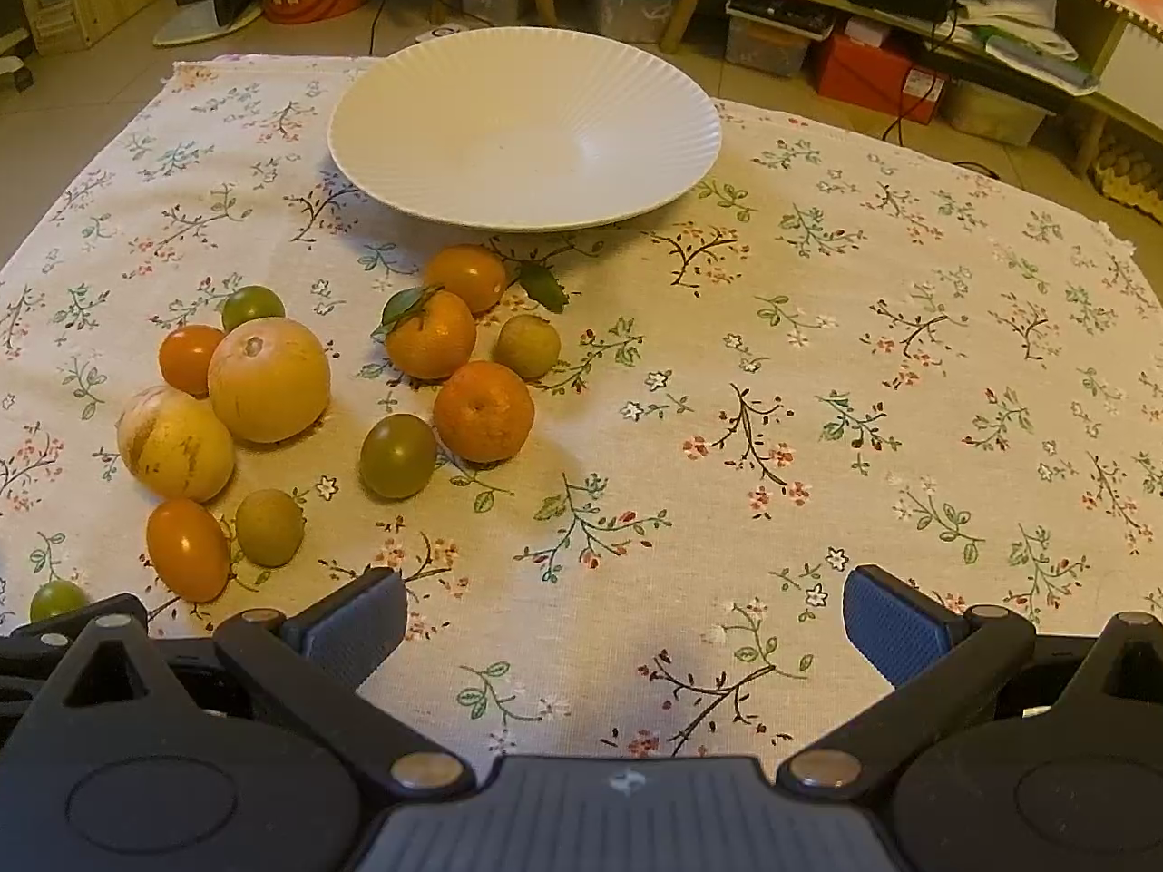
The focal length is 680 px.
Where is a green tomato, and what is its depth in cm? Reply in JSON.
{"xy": [395, 460], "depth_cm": 23.3}
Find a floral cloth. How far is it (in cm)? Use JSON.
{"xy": [859, 350], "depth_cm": 30.6}
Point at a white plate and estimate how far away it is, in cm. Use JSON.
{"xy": [486, 129], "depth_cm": 36.9}
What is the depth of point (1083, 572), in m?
0.251
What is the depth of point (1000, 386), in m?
0.307
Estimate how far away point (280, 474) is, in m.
0.242
